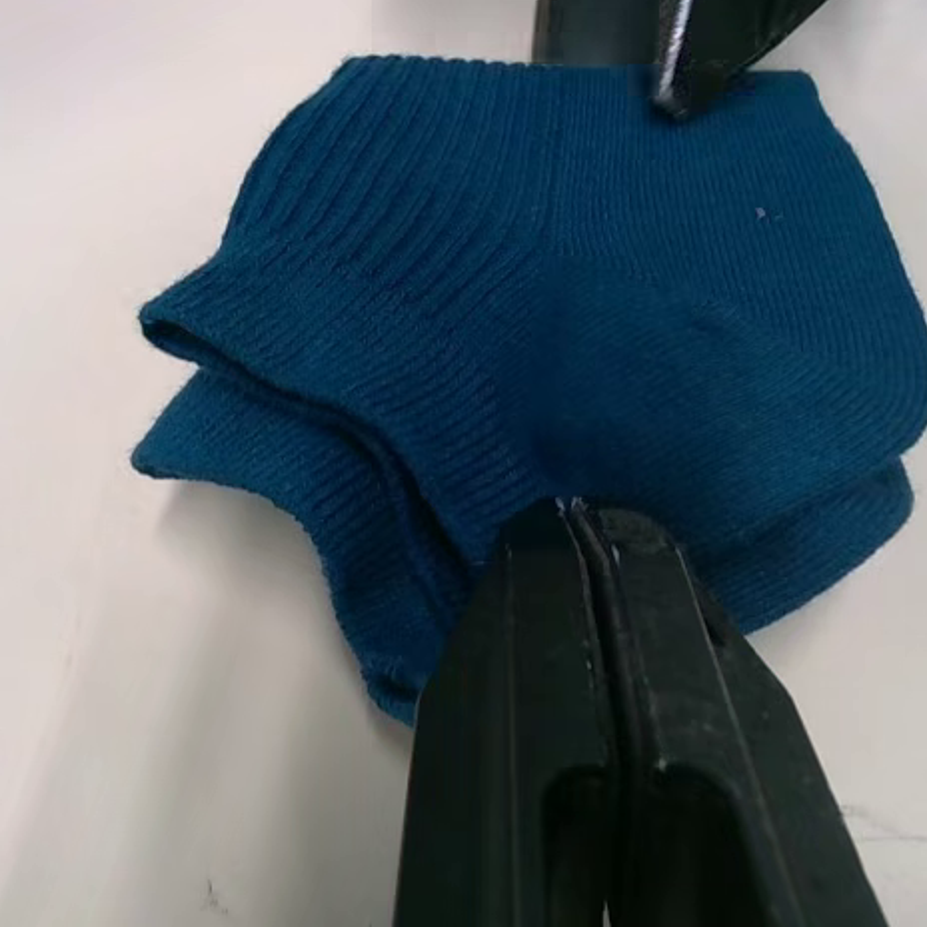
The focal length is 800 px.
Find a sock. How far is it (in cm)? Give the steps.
Position in the image: (492, 288)
Edges: (136, 453), (896, 254)
Apparent size = sqrt((896 - 136)**2 + (453 - 254)**2) = 786 px
Actual size ~ 10.7 cm
Depth = focal length * actual size / apparent size = 800 * 10.7 / 786 = 10.9 cm
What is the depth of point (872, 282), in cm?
10.8
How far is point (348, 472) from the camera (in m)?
0.097
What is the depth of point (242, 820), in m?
0.096
